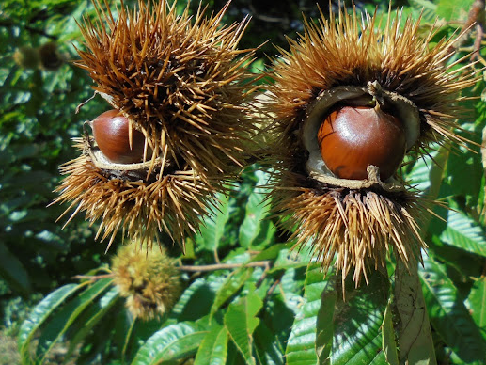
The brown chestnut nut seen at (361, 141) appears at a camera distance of 17.4 centimeters.
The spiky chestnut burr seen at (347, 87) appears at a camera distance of 18.3 centimeters.
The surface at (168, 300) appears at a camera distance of 30.6 centimeters.
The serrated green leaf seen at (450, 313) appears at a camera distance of 22.9 centimeters.
